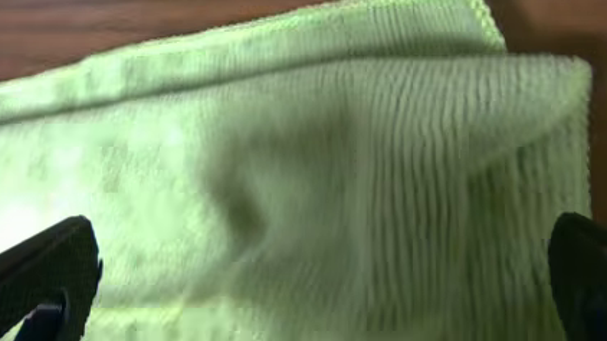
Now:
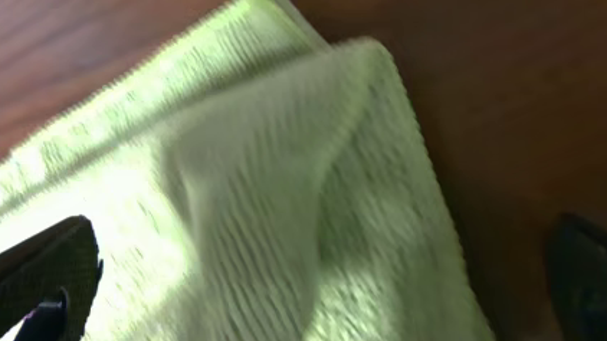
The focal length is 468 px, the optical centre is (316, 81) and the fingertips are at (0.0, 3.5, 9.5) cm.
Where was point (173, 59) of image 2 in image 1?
[312, 21]
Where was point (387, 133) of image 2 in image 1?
[556, 154]
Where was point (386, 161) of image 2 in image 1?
[548, 183]
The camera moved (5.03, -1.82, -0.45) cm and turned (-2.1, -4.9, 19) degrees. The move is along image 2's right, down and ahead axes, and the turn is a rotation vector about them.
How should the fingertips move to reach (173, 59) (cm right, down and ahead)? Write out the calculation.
Same point in image 1: (312, 21)
Lens distortion: small
Corrected for the turn = (312, 21) rotated by (2.1, 4.9, -19) degrees = (329, 2)
Shift in x = 329 − 173 = 156 px
Pixels from centre = 329 − 316 = 13 px
Depth = (focal length × move right − pixels from centre × move ahead) ÷ shift = (468 × 5.03 − 13 × (-0.45)) ÷ 156 = (2354.04 − (-5.85)) ÷ 156 = 2359.89 ÷ 156 = 15.1 cm
Right of the camera = (x − centre x) × depth ÷ focal length = (173 − 316) × 15.1 ÷ 468 = -4.6 cm
Down from the camera = (y − centre y) × depth ÷ focal length = (59 − 81) × 15.1 ÷ 468 = -0.7 cm
Offset = (right, down, depth) − fingertips = (-4.6, -0.7, 15.1) − (0.0, 3.5, 9.5) = (-4.6, -4.2, 5.6) cm
Between the fingers? no
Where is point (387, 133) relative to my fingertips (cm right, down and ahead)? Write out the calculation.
Same point in image 1: (556, 154)
Lens distortion: small
Corrected for the turn = (556, 154) rotated by (2.1, 4.9, -19) degrees = (616, 47)
Shift in x = 616 − 387 = 229 px
Pixels from centre = 616 − 316 = 300 px
Depth = (focal length × move right − pixels from centre × move ahead) ÷ shift = (468 × 5.03 − 300 × (-0.45)) ÷ 229 = (2354.04 − (-135)) ÷ 229 = 2489.04 ÷ 229 = 10.9 cm
Right of the camera = (x − centre x) × depth ÷ focal length = (387 − 316) × 10.9 ÷ 468 = 1.7 cm
Down from the camera = (y − centre y) × depth ÷ focal length = (133 − 81) × 10.9 ÷ 468 = 1.2 cm
Offset = (right, down, depth) − fingertips = (1.7, 1.2, 10.9) − (0.0, 3.5, 9.5) = (1.7, -2.3, 1.4) cm
Between the fingers? no
